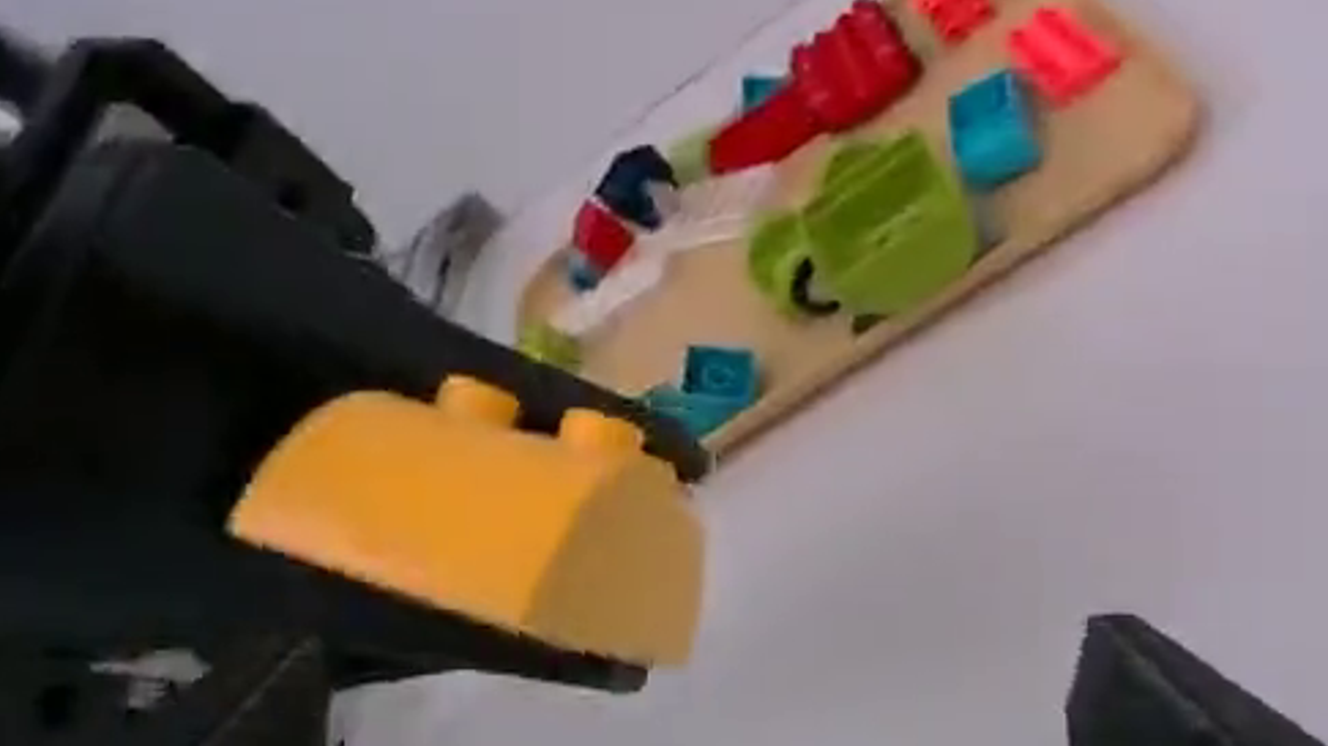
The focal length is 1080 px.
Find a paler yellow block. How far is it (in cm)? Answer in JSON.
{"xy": [564, 536], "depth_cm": 9.5}
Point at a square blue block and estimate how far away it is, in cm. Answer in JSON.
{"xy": [996, 140], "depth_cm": 45.6}
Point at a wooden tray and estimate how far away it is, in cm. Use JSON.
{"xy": [1127, 127], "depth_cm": 43.4}
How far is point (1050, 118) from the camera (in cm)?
47.2
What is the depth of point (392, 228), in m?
0.84
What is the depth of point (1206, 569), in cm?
29.6
